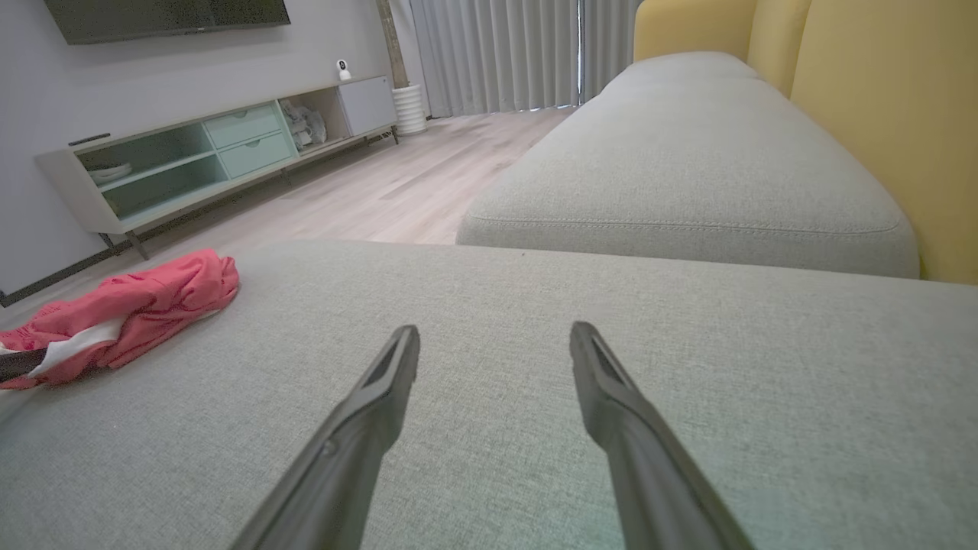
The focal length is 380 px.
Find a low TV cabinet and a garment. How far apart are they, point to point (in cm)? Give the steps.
Low TV cabinet: pixel (206, 152), depth ≈ 185.6 cm
Garment: pixel (131, 308), depth ≈ 28.0 cm
Difference across the image ≈ 138.9 cm
Depth difference = 185.6 - 28.0 = 157.6 cm
Total distance = sqrt(difference across the image^2 + depth difference^2) = sqrt(138.9^2 + 157.6^2) = 210.1 cm
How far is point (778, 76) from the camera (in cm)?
117.3
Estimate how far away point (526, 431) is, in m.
0.169
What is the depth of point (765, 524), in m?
0.122
